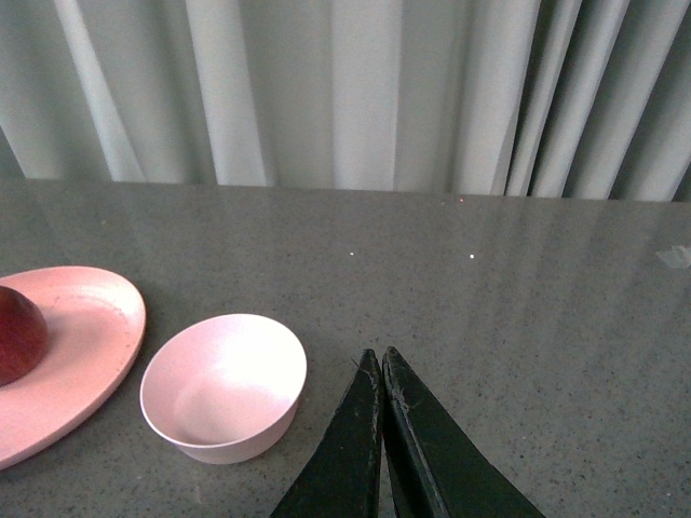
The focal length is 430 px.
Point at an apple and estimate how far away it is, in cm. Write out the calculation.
Pixel: (23, 323)
Endpoints: (24, 296), (24, 375)
Apparent size = 375 - 296 = 79 px
Physical size: about 6.9 cm
Distance = focal length * physical size / apparent size = 430 * 6.9 / 79 = 37.6 cm
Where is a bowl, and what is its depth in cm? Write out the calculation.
Pixel: (221, 387)
Endpoints: (181, 450), (269, 318)
Apparent size = sqrt((269 - 181)^2 + (450 - 318)^2) = 159 px
Physical size: about 12.5 cm
Distance = focal length * physical size / apparent size = 430 * 12.5 / 159 = 33.8 cm
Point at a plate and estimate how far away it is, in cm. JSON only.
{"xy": [92, 308], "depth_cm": 44.8}
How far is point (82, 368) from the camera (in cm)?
38.2
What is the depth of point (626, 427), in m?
0.332
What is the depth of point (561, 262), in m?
0.523
